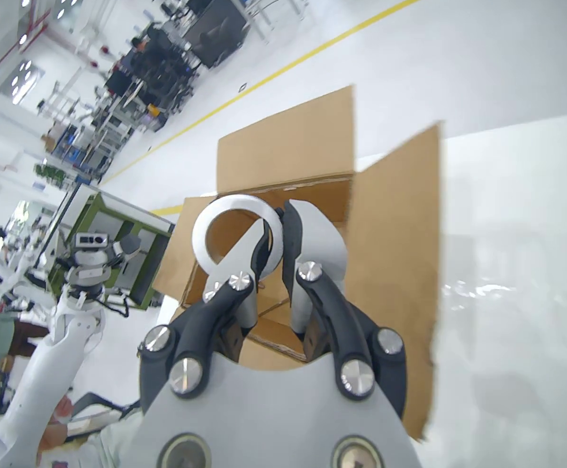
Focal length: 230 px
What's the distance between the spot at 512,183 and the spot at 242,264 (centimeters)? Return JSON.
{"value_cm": 41.4}
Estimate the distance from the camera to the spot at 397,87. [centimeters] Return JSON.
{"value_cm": 129.5}
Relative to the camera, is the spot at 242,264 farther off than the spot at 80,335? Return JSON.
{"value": false}
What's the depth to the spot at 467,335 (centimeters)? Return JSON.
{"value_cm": 29.2}
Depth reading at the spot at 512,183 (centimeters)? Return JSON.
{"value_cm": 30.4}
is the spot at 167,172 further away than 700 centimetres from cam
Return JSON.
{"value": false}
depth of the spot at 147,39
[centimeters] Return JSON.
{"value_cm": 299.5}
